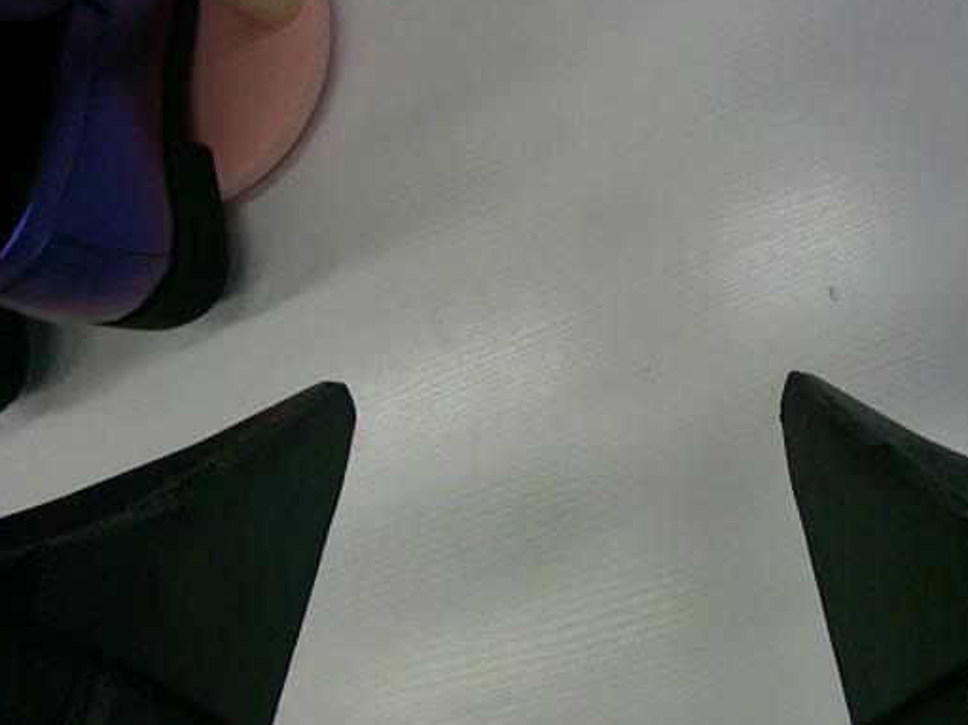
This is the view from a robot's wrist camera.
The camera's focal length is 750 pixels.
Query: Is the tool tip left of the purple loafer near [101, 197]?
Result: No.
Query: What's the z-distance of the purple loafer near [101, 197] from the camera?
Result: 30.2 cm.
